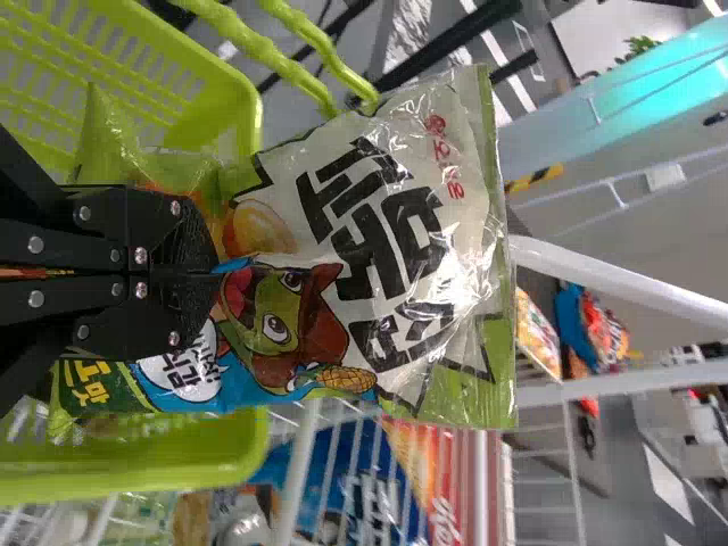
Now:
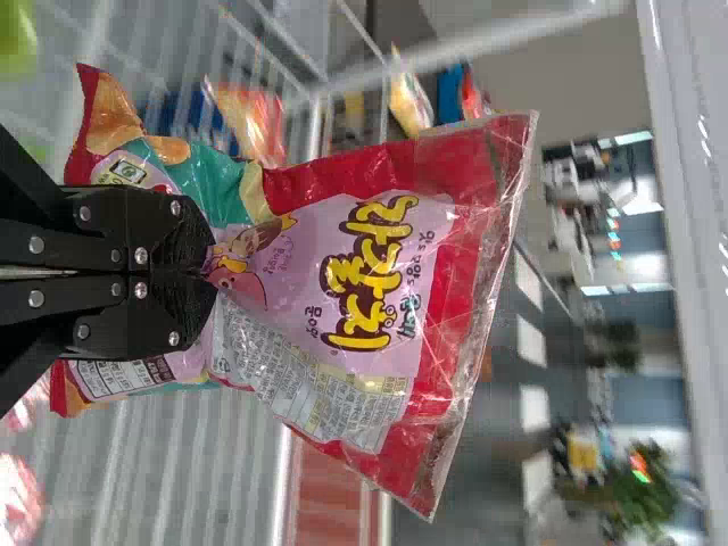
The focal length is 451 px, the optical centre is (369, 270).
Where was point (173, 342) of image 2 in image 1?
on the gripper
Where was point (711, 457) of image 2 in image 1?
out of view
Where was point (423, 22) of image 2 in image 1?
hidden
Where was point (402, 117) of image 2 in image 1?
[530, 352]
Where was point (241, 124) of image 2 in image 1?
[414, 463]
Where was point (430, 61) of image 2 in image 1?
[617, 387]
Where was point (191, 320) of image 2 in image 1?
on the gripper
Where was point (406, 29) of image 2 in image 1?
hidden
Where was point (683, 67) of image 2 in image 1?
out of view
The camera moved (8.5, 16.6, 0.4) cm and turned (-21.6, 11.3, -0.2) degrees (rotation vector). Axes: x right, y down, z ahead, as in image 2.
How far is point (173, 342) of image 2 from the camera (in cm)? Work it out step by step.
In image 1: it moves with the camera, so can't triangulate
Estimated depth ~ 14.5 cm
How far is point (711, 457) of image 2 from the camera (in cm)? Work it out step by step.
In image 1: out of view, so can't triangulate
Estimated depth ~ 27.0 cm
